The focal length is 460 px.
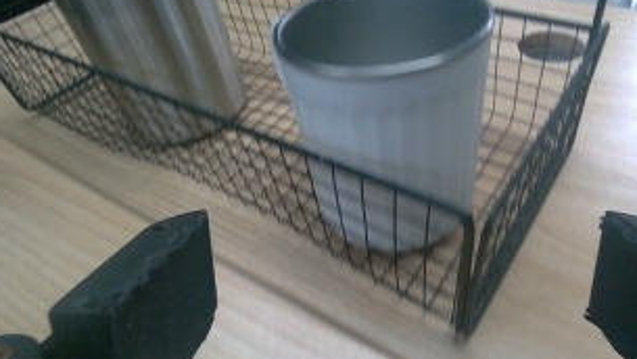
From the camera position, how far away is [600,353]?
0.559ft

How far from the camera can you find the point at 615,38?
0.34 metres

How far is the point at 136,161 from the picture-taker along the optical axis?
31.8 cm

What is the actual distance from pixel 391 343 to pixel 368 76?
0.11 m

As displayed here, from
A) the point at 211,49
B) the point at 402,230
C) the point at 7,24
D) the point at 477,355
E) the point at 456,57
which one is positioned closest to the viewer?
the point at 456,57

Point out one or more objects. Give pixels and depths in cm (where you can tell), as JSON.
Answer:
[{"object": "basket", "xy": [506, 218]}, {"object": "mug", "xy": [385, 103], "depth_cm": 16.7}]

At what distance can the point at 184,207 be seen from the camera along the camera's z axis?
10.86 inches

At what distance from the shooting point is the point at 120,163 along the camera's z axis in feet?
1.05

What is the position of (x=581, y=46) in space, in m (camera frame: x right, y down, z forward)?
(0.205, -0.104, 0.340)

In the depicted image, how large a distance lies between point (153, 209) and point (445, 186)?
6.88 inches

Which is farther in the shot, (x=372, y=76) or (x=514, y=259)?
(x=514, y=259)

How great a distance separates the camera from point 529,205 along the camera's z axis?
0.21 meters

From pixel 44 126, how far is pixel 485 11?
337 mm

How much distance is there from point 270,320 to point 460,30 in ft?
0.52

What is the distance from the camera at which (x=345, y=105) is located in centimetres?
17.2

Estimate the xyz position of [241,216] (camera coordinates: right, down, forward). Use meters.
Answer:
(-0.043, 0.021, 0.263)

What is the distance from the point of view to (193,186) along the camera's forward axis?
0.949ft

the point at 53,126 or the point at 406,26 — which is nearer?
the point at 406,26
